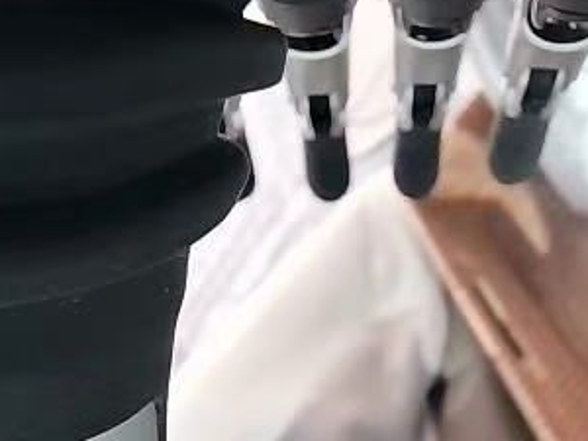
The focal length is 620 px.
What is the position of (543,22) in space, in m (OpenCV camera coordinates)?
(0.050, -0.039, 0.131)

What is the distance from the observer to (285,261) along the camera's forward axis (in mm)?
517

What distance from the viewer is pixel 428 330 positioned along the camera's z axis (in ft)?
1.477

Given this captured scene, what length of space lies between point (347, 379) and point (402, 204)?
16.4 centimetres

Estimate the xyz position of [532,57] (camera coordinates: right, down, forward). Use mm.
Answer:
(52, -35, 140)

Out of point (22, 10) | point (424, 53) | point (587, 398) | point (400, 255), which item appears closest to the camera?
point (22, 10)

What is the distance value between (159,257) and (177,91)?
15 mm

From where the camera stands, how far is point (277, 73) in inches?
2.91

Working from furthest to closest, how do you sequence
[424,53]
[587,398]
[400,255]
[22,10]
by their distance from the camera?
1. [400,255]
2. [587,398]
3. [424,53]
4. [22,10]

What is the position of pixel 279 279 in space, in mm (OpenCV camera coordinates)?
(-10, 47, 499)

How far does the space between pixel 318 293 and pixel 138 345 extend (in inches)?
16.36

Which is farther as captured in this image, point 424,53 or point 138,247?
point 424,53

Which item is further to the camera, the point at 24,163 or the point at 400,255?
the point at 400,255

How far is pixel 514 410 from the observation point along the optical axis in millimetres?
404

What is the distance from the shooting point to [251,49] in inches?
2.65

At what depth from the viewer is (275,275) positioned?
1.661 ft

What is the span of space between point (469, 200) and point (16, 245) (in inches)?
19.74

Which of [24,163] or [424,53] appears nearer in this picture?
[24,163]

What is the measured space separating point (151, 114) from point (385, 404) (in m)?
0.392

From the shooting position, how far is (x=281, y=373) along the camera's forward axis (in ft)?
1.404

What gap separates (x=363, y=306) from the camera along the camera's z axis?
46.2 cm

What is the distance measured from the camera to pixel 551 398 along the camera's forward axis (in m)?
0.375

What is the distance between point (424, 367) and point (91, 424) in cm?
40.3
